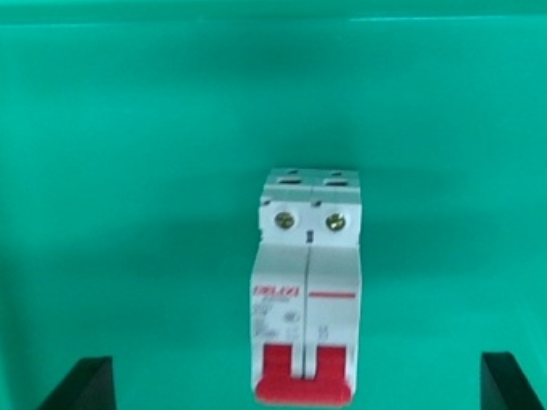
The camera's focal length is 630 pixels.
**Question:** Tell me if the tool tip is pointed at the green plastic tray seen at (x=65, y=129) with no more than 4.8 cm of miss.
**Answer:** no

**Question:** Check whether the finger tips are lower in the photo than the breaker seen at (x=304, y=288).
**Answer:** Yes.

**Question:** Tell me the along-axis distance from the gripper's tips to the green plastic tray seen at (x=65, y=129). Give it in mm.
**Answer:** Roughly 95 mm ahead of the tips.

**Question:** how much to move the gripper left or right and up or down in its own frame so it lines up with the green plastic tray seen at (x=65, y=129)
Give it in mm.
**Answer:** Move the gripper 99 mm left and 53 mm up.

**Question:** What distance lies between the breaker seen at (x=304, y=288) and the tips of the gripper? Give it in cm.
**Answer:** It measures 3.6 cm.

